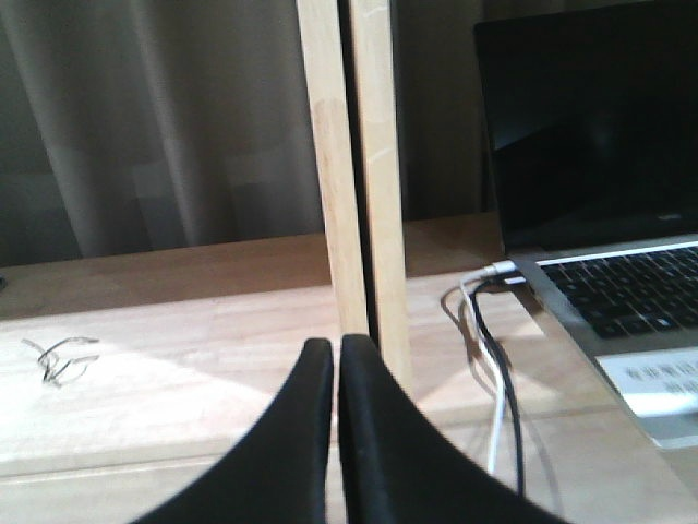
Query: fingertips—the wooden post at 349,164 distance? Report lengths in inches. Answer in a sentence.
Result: Distance from the claw tips to the wooden post at 349,164 is estimated at 6.6 inches.
